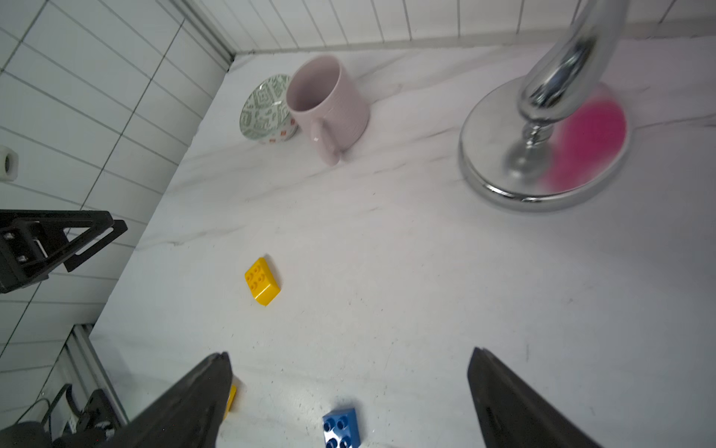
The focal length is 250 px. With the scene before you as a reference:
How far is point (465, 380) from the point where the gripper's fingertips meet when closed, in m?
0.207

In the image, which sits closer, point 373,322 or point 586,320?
point 586,320

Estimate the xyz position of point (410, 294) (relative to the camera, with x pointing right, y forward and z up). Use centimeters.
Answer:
(7.2, 28.7, -7.5)

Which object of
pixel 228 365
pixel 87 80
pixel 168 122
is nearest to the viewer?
pixel 228 365

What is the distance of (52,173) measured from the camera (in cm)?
49.2

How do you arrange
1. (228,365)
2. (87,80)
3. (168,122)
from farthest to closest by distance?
(168,122)
(87,80)
(228,365)

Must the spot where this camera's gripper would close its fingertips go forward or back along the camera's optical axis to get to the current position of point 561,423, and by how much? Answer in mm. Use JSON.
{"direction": "back", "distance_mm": 33}

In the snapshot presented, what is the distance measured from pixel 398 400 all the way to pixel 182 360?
1.128 feet

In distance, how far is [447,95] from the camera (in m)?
0.346

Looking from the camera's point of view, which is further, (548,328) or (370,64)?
(370,64)

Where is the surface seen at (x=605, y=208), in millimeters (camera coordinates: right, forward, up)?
(245, 238, 13)

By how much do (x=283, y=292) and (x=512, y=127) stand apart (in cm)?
34.2

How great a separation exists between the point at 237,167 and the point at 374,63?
0.305 m

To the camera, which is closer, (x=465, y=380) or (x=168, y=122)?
(x=465, y=380)

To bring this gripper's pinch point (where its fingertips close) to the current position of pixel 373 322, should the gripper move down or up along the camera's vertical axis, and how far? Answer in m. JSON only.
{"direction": "down", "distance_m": 0.058}

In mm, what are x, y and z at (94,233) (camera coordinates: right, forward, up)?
(-272, 269, -10)

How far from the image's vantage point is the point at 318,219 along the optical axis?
372mm

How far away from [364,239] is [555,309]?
204mm

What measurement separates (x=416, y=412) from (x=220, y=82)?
0.815m

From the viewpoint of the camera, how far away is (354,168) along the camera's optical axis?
0.372 m

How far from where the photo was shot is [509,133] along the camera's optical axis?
27.4cm

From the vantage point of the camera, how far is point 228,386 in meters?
0.094

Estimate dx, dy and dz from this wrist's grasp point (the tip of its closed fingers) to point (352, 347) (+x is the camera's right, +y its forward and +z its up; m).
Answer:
(0.006, 0.201, -0.085)

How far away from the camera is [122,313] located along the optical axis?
1.637ft

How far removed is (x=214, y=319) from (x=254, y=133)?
297mm

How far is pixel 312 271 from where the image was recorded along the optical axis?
1.146 ft

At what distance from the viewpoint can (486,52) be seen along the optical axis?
1.127 ft
